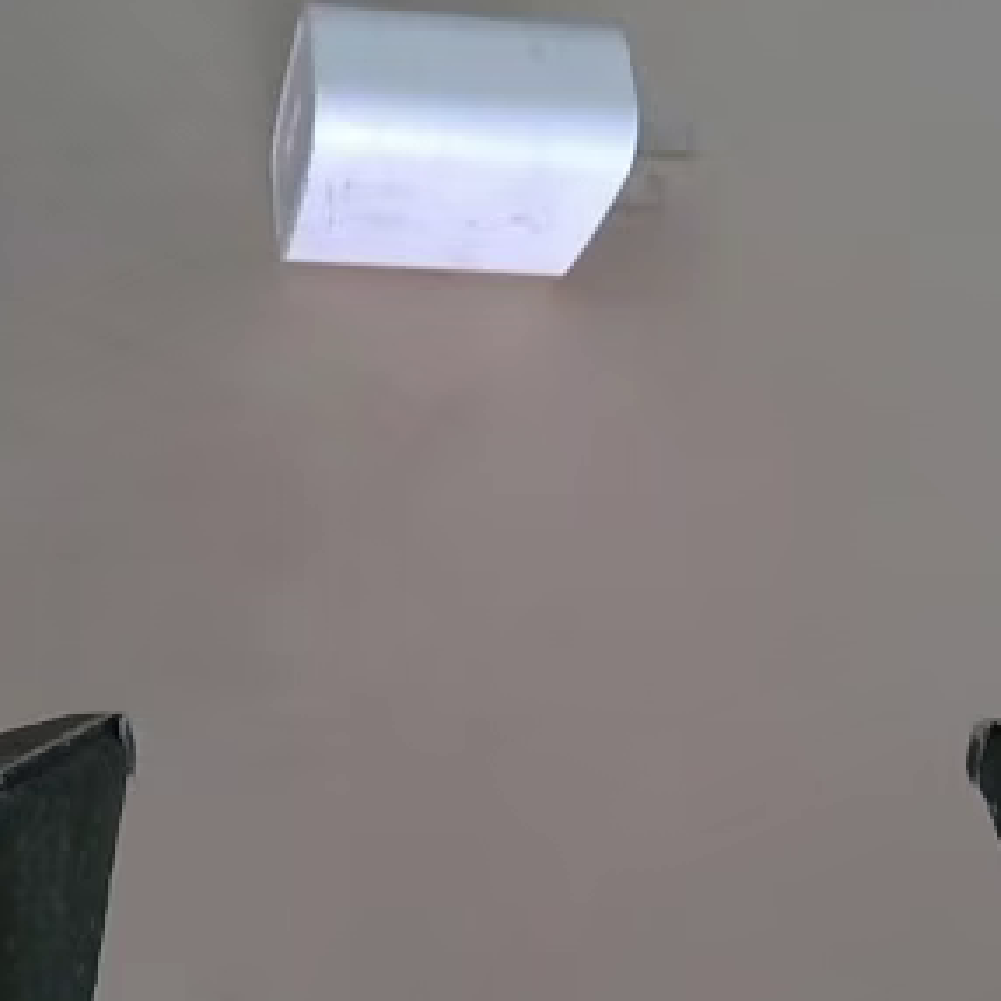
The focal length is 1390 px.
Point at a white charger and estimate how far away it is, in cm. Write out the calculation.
Location: (453, 145)
Edges: (276, 132), (639, 153)
Size in the image = sqrt((639 - 276)^2 + (153 - 132)^2) = 364 px
Physical size ≈ 5.5 cm
Distance from the camera = focal length * physical size / size in the image = 1390 * 5.5 / 364 = 21.0 cm
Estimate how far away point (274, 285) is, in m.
0.216
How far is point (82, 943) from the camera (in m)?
0.092
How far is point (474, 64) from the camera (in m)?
0.198
